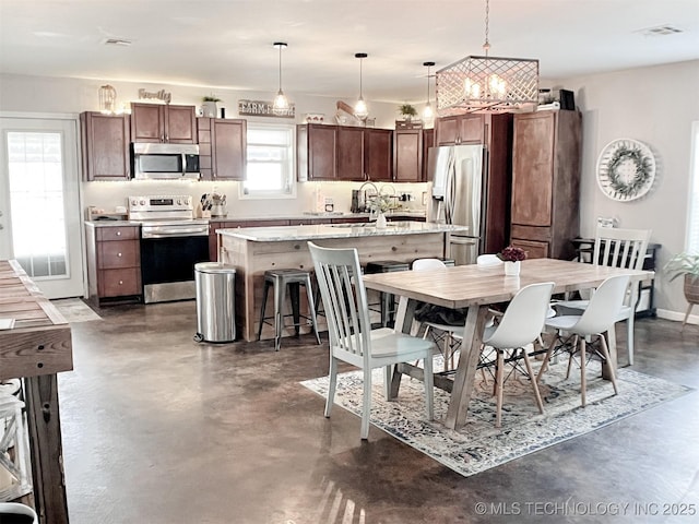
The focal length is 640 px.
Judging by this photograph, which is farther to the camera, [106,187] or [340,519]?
[106,187]

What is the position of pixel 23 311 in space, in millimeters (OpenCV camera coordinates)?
(-1125, 171, 2205)

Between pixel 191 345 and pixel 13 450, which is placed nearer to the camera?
pixel 13 450

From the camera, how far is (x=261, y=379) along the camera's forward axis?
177 inches

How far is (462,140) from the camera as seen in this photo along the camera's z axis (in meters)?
7.71

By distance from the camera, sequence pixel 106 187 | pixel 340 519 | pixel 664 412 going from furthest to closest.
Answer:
pixel 106 187
pixel 664 412
pixel 340 519

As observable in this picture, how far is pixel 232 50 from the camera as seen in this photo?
5727 millimetres

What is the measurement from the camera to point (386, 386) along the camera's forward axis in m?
4.07

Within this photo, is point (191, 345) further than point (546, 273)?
Yes

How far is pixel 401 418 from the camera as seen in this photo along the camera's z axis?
3.74 meters

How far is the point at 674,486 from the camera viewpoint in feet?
9.59

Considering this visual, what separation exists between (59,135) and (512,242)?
540 cm

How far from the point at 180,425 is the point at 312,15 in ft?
9.48

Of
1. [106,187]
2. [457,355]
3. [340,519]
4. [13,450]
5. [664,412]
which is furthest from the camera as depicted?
[106,187]

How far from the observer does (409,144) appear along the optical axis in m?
9.05

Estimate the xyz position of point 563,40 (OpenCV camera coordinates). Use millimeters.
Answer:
(1781, -1845, 5332)

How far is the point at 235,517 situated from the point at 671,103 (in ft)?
19.2

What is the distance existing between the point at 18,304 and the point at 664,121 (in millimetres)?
6184

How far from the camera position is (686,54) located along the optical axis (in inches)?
230

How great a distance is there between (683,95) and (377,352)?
4686 mm

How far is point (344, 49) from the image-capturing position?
18.7 feet

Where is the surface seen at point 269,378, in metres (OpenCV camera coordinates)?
(-0.57, 0.82, 4.51)

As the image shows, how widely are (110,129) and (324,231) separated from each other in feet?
10.1
